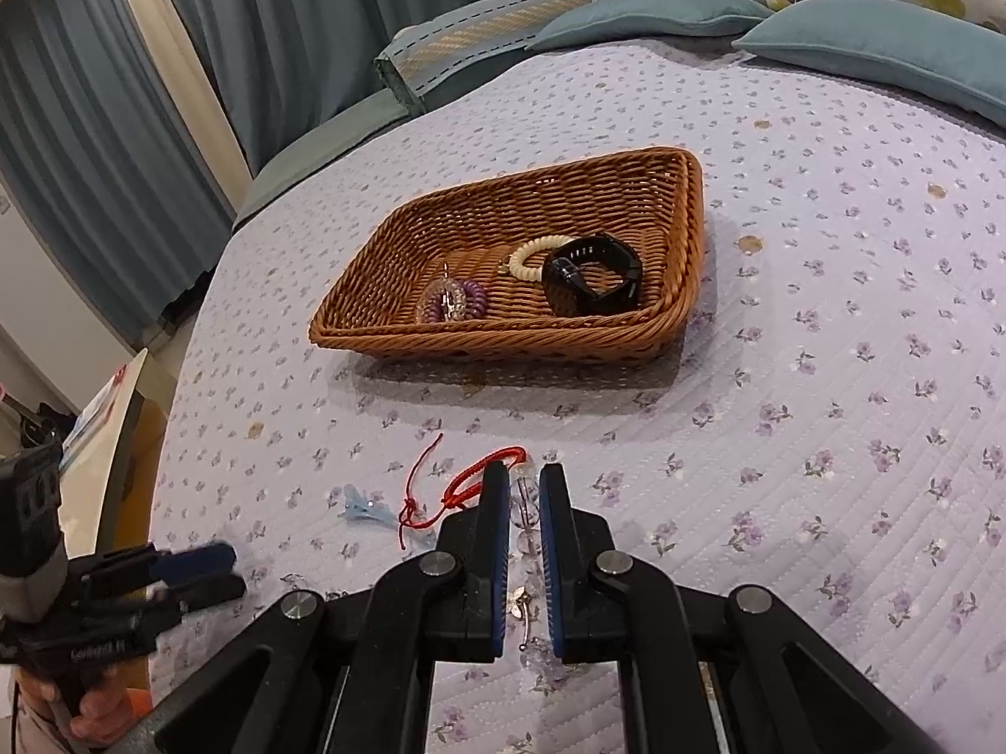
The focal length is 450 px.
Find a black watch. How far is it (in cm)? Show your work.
Pixel: (566, 290)
Endpoints: (541, 276), (641, 272)
Apparent size = √((641 − 541)² + (276 − 272)²) = 100 px
Actual size ≈ 6.2 cm
Distance = focal length × actual size / apparent size = 450 × 6.2 / 100 = 27.9 cm
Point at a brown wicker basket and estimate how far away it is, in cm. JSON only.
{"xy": [643, 197], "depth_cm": 32.9}
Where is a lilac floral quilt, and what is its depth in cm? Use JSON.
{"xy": [876, 426], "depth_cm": 17.2}
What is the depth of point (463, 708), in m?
0.157
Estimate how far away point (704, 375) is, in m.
0.238
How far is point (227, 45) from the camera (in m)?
1.382
